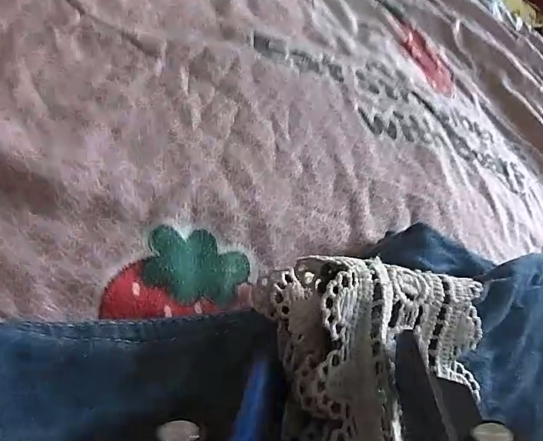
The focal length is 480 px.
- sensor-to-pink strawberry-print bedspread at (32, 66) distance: 15.0cm
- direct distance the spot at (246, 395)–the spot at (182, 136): 11.0cm
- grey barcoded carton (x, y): not in the image
